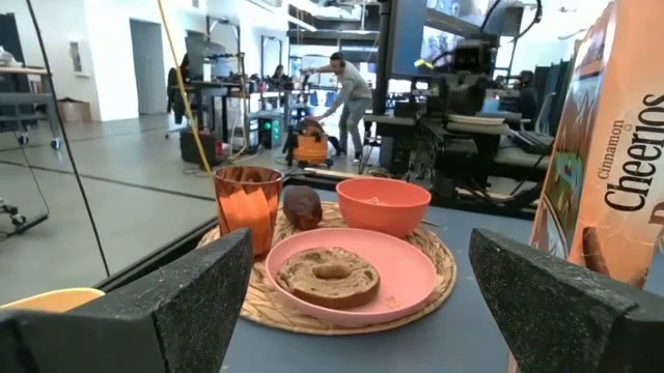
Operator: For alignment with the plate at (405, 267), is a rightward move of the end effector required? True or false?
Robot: true
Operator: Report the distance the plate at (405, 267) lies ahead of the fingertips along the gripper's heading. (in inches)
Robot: 10.8 inches ahead.
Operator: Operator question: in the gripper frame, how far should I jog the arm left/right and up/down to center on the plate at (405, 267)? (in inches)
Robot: The gripper should go 3.1 inches to the right and 7.3 inches down.
